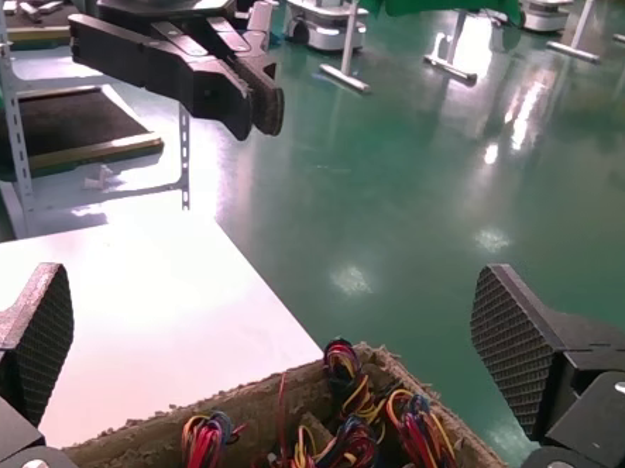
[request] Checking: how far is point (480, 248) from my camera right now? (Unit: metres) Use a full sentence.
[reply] The distance from the camera to point (480, 248) comes out to 2.33 m.
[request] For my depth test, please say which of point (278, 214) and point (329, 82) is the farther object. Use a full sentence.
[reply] Of point (278, 214) and point (329, 82), the more remote from the camera is point (329, 82).
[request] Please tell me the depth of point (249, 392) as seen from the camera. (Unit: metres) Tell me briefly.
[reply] Point (249, 392) is at a depth of 0.43 m.
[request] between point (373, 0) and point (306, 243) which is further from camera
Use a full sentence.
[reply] Of point (373, 0) and point (306, 243), the one farther from the camera is point (373, 0).
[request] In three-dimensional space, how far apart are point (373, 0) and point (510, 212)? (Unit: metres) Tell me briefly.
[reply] Straight-line distance, point (373, 0) to point (510, 212): 1.48 m.
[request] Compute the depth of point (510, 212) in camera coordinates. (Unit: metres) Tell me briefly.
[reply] Point (510, 212) is at a depth of 2.59 m.
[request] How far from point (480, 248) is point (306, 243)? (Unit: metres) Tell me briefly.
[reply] Between point (306, 243) and point (480, 248), the distance is 0.63 m.
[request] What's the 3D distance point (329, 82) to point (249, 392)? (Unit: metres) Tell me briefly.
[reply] The estimated distance from point (249, 392) to point (329, 82) is 3.48 m.
